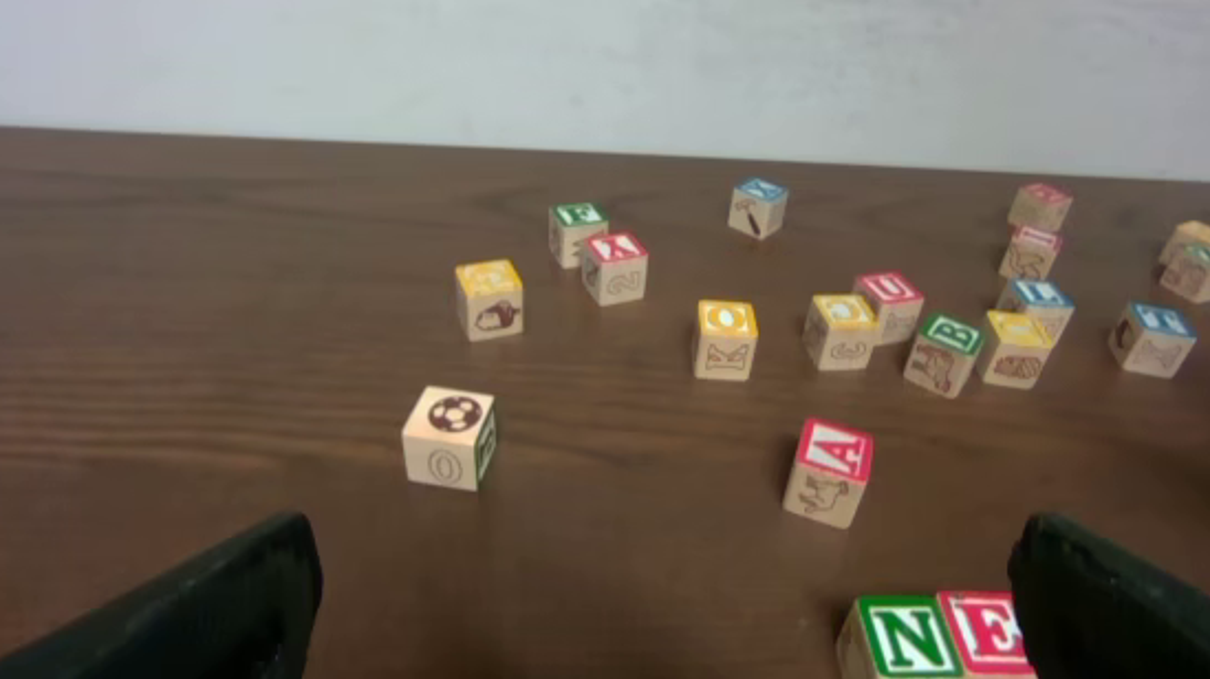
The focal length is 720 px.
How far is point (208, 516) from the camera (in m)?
0.278
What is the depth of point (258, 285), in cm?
40.7
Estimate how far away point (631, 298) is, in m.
0.429
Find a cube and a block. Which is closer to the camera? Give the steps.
Cube: pixel (490, 285), depth ≈ 37.4 cm
Block: pixel (450, 428), depth ≈ 28.8 cm
Comparison: 28.8 < 37.4
Closer to the camera: block
